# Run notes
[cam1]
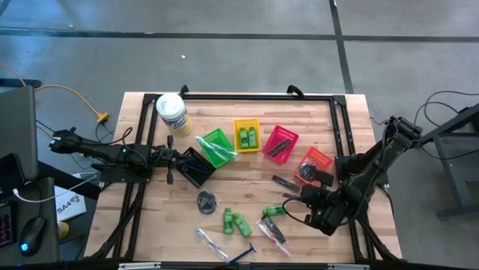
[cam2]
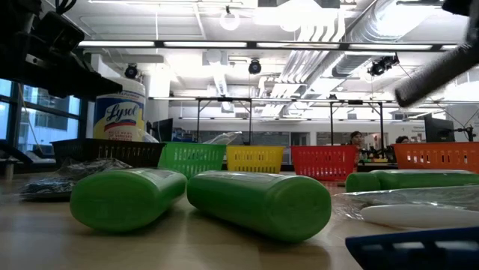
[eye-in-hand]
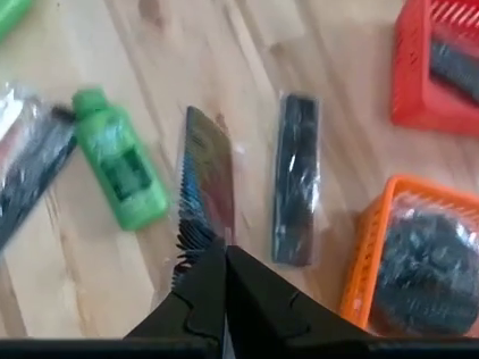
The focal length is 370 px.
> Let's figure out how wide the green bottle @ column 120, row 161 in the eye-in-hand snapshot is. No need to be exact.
About 4 cm
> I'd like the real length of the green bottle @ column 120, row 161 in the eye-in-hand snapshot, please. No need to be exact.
About 10 cm
